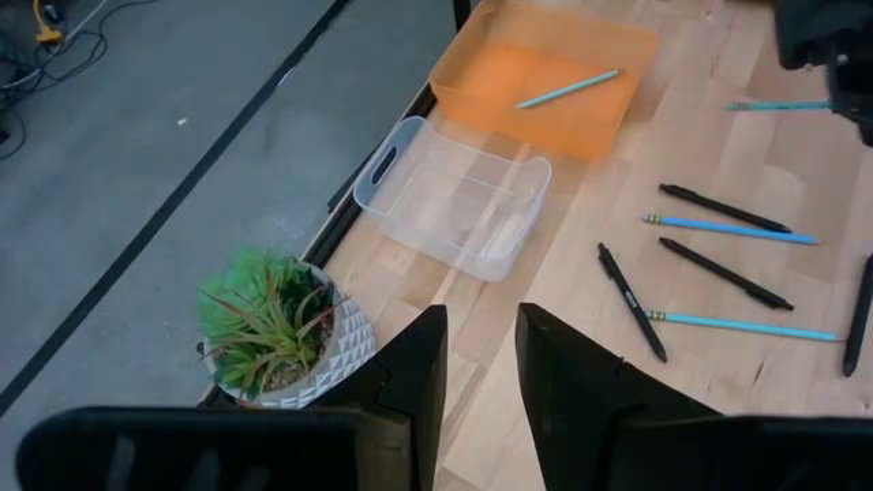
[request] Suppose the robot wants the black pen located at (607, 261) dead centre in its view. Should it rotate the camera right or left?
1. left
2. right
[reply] 2.
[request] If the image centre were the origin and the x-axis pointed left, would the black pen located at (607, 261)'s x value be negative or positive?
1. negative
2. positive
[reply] 1.
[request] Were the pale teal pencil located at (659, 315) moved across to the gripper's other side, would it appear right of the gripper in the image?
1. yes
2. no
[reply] 2.
